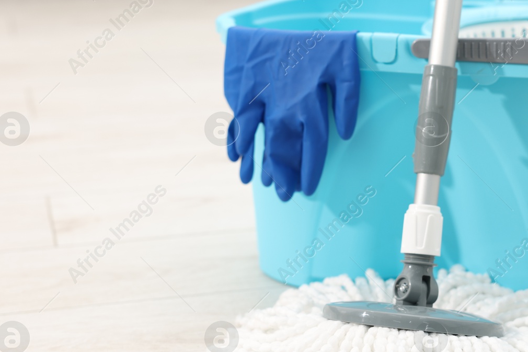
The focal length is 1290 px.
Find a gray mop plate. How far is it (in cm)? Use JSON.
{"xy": [412, 318], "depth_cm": 113.8}
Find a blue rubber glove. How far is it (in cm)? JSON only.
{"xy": [288, 101], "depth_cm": 125.6}
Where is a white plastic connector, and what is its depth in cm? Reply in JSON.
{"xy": [422, 229], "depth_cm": 116.7}
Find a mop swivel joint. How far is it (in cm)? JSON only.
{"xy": [416, 281], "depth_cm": 116.9}
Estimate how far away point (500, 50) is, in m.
1.181
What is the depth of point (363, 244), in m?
1.327
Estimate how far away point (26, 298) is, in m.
1.359
